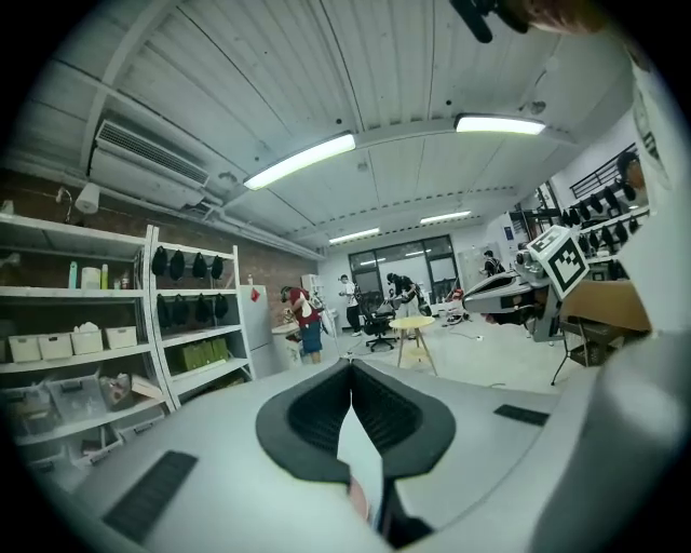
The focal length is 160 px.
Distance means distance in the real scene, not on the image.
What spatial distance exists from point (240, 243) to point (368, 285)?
11.739ft

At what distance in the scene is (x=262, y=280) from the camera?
3.04 meters

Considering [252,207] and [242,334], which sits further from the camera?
[252,207]

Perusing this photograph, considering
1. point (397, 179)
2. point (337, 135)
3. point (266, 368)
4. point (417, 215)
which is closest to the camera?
point (337, 135)

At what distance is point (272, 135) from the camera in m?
1.28

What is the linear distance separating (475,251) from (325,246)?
4574 mm

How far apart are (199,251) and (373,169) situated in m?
2.42

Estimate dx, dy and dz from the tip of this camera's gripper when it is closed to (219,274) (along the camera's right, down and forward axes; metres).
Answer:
(-1.412, -0.090, 1.402)

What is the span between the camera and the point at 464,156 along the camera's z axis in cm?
180.3

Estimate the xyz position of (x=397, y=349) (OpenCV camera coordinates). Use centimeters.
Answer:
(92.2, 134.1, 286.4)

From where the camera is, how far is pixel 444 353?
89.83 inches

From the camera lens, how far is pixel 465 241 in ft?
14.62

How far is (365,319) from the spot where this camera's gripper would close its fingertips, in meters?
3.28

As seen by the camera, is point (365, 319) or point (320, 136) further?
point (365, 319)

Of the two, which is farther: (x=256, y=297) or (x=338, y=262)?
(x=338, y=262)

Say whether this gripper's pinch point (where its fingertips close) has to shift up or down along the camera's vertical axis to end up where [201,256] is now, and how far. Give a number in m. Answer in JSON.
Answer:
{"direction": "up", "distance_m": 0.274}

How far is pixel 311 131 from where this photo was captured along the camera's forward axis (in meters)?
1.35

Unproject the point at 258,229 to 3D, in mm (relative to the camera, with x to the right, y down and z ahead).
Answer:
(-1555, -842, 2553)

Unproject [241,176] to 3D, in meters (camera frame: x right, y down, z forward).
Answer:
(-1.404, -1.331, 1.709)

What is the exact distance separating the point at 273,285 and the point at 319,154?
108.71 inches

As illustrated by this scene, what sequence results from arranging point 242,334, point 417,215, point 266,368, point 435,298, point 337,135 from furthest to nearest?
point 435,298, point 417,215, point 266,368, point 242,334, point 337,135

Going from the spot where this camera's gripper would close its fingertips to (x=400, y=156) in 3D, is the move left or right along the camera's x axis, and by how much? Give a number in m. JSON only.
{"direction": "right", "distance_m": 0.689}

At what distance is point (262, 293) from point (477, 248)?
209.70 inches

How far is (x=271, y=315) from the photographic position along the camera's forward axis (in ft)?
10.11

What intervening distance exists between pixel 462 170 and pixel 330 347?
173.06 inches

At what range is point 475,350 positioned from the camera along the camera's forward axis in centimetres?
205.0

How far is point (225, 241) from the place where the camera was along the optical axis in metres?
2.31
